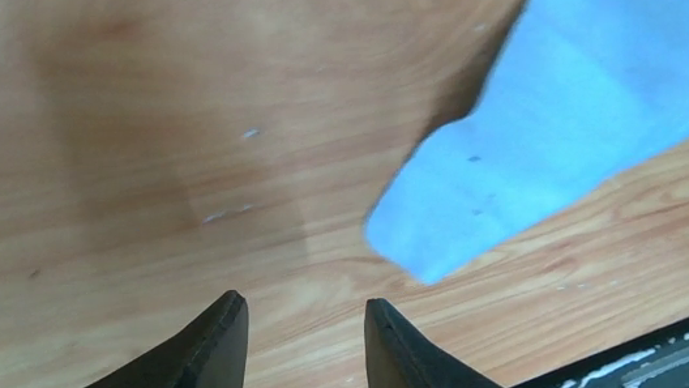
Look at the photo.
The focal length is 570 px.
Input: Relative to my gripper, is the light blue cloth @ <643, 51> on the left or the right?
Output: right
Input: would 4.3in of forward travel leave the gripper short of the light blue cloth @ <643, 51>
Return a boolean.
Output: false
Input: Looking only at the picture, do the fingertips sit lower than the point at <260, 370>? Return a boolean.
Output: false
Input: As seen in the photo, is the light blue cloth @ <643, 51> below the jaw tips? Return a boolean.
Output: false
